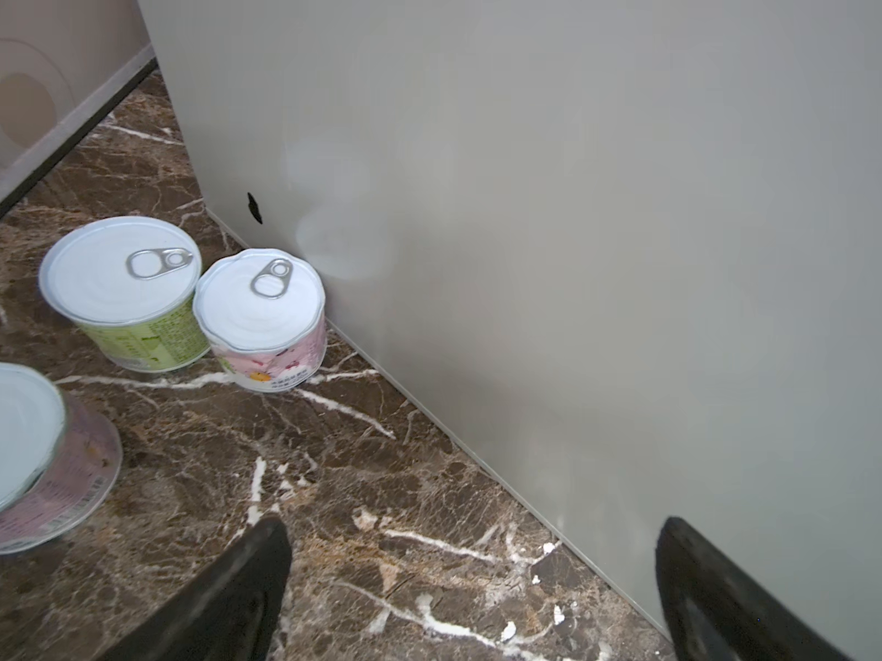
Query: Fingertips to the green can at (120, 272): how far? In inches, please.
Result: 10.2
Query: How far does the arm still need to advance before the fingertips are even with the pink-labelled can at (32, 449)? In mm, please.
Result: 73
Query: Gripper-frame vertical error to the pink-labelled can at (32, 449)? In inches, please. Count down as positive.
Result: 1.4
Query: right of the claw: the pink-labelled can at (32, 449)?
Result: no
